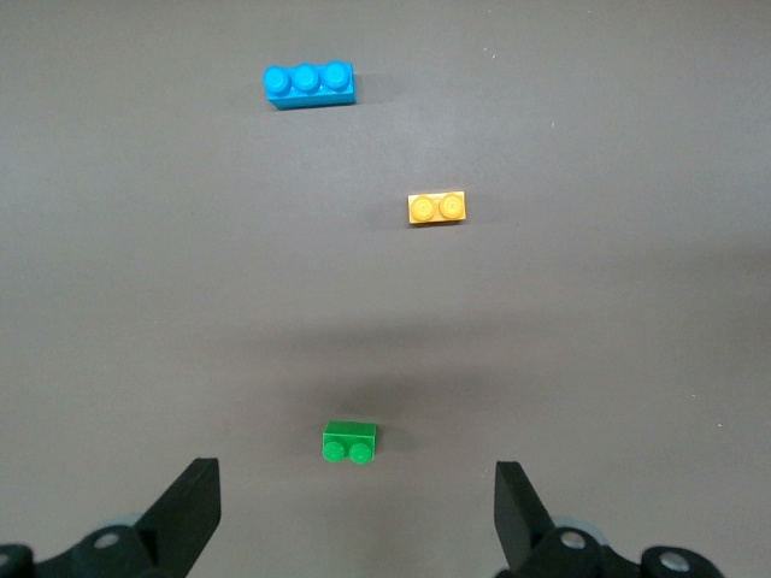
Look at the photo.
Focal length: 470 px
1. What is the vertical displacement of the yellow block at [429, 207] from the gripper axis in the tool frame? A rough figure will do.
Up: 126 mm.
2. What is the vertical displacement of the blue three-stud brick at [306, 84] from the gripper axis in the tool frame? A rough figure will do.
Up: 254 mm.
3. How far is it from the fingertips to the green two-stud brick at [346, 438]? A rough figure will do.
Roughly 425 mm.
4. gripper has to go right for the yellow block at [429, 207]?
Yes.
5. hmm, the blue three-stud brick at [306, 84]... left of my hand or right?
Left.
6. distance from camera to the blue three-stud brick at [306, 84]? A rough figure will do.
Roughly 491 mm.
7. Checking: how far is the yellow block at [429, 207] from my camera right now? A rough figure will do.
Roughly 514 mm.
